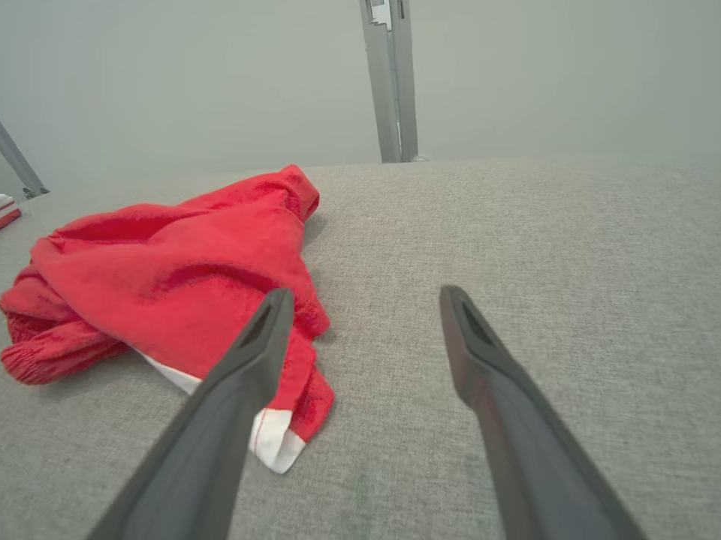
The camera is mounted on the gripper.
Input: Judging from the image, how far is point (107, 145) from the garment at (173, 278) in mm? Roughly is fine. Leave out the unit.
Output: 819
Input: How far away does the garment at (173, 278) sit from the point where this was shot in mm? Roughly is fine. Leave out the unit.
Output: 190
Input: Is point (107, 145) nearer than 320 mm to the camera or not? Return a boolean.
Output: false
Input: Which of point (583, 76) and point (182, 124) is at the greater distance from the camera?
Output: point (182, 124)
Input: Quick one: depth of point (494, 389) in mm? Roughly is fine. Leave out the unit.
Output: 77
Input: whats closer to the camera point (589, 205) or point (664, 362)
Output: point (664, 362)
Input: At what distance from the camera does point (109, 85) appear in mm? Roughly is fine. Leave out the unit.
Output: 702
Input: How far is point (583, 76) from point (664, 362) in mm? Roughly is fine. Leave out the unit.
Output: 489
